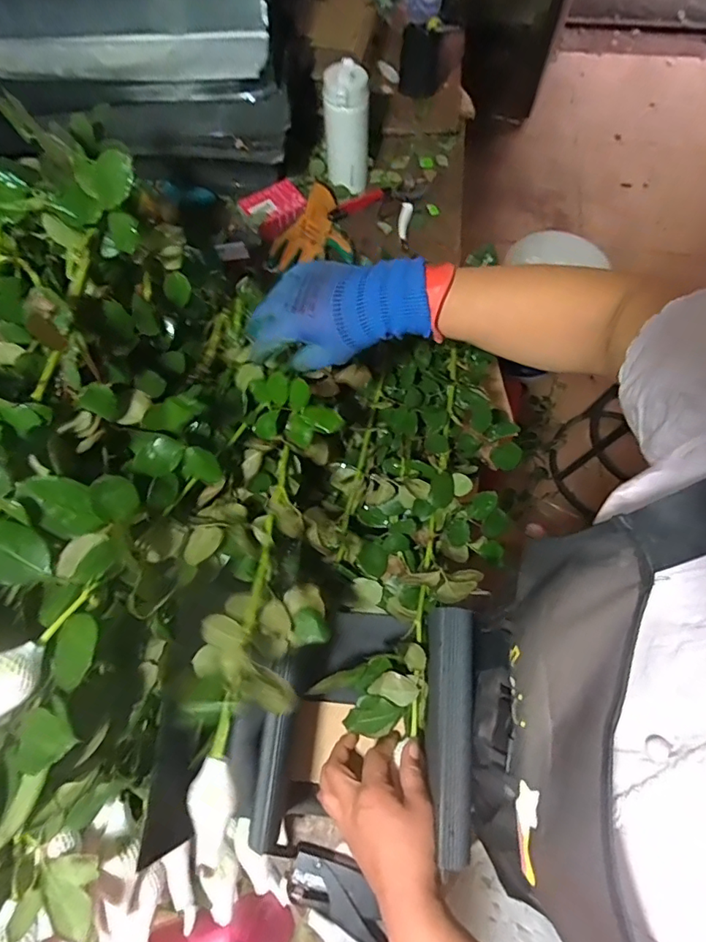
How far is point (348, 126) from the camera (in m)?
0.84
